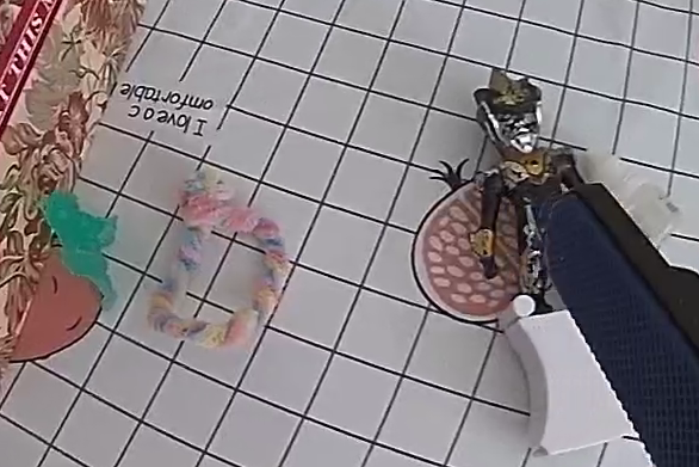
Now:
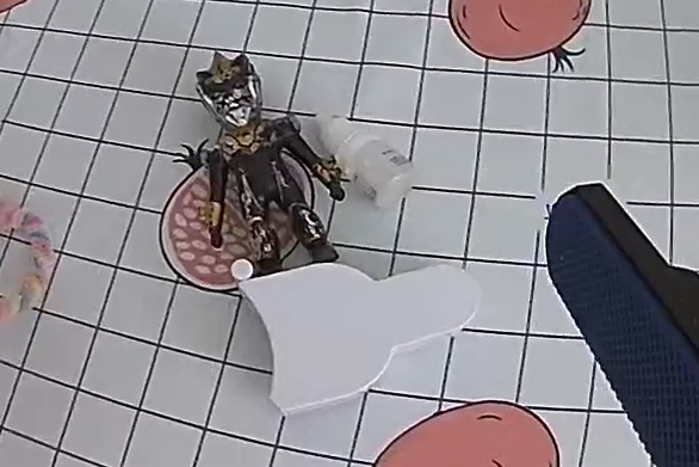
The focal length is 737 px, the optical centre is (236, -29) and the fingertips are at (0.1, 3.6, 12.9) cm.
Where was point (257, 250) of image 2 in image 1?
[531, 285]
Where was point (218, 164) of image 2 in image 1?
[496, 189]
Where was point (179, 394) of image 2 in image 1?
[420, 429]
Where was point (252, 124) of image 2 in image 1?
[538, 152]
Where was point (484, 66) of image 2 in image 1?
out of view
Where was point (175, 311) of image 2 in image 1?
[425, 340]
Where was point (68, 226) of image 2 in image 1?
[305, 235]
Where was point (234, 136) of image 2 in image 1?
[521, 163]
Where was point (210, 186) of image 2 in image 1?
[479, 212]
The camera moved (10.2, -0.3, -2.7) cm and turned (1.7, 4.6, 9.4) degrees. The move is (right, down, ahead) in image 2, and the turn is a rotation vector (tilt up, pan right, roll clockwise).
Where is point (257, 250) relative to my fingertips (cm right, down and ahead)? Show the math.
In image 1: (531, 285)
Lens distortion: too large to triangulate
Depth by eye ≈ 28.0 cm
Right of the camera ≈ 0.8 cm
Down from the camera ≈ 11.1 cm
Offset = (right, down, depth) − fingertips = (0.8, 11.1, 28.0) − (0.1, 3.6, 12.9) = (0.7, 7.5, 15.1) cm
Would the fingertips close on that exact spot? no
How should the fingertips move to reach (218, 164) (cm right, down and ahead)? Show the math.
In image 1: (496, 189)
Lens distortion: too large to triangulate
Depth by eye ≈ 30.4 cm
Right of the camera = (x − centre x) × depth / focal length = (218 − 236) × 30.4 / 737 = -0.7 cm
Down from the camera = (y − centre y) × depth / focal length = (164 − (-29)) × 30.4 / 737 = 8.0 cm
Offset = (right, down, depth) − fingertips = (-0.7, 8.0, 30.4) − (0.1, 3.6, 12.9) = (-0.8, 4.4, 17.5) cm
Would the fingertips close on that exact spot? no
